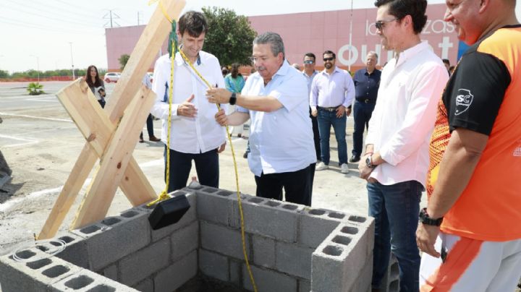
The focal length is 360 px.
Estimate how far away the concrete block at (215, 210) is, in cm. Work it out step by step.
Opposite edges: (196, 207), (238, 207)
True size ≈ 33.1 cm
Apparent size = 238 − 196 = 42 px
Depth = focal length × true size / apparent size = 360 × 33.1 / 42 = 283.7 cm
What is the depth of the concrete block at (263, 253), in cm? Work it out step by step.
Opposite edges: (263, 237), (263, 266)
True size ≈ 21.7 cm
Apparent size = 266 − 237 = 29 px
Depth = focal length × true size / apparent size = 360 × 21.7 / 29 = 269.4 cm
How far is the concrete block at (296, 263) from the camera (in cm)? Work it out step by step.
Opposite edges: (276, 255), (310, 264)
True size ≈ 25.6 cm
Apparent size = √((310 − 276)² + (264 − 255)²) = 35 px
Depth = focal length × true size / apparent size = 360 × 25.6 / 35 = 263.3 cm
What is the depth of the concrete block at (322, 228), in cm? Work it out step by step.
Opposite edges: (300, 222), (340, 222)
True size ≈ 27.0 cm
Apparent size = 340 − 300 = 40 px
Depth = focal length × true size / apparent size = 360 × 27.0 / 40 = 243.0 cm
